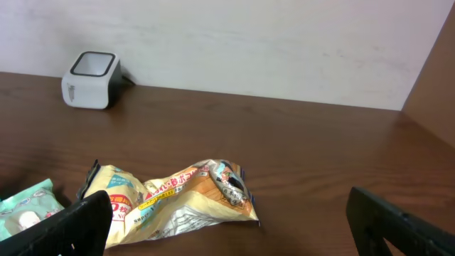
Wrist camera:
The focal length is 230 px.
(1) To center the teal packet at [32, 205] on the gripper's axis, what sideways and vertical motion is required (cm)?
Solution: left: 19.9 cm / down: 10.0 cm
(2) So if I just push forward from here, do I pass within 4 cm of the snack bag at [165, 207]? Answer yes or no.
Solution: no
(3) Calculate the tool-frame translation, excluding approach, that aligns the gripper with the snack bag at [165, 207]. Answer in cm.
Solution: left: 6.0 cm / down: 9.4 cm
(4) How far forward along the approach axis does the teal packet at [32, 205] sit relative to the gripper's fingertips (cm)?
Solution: 10.6 cm
